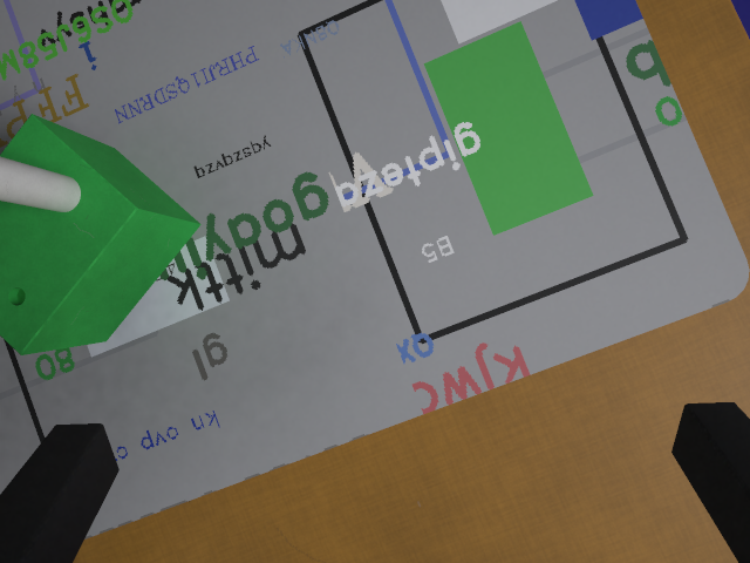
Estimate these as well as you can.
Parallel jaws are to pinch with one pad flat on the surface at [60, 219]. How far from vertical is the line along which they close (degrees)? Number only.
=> 0
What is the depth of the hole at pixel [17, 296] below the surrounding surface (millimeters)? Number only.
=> 4
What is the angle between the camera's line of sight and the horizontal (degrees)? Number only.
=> 83
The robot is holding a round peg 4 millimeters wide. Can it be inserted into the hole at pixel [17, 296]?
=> Yes
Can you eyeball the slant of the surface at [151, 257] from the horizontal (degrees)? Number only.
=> 90
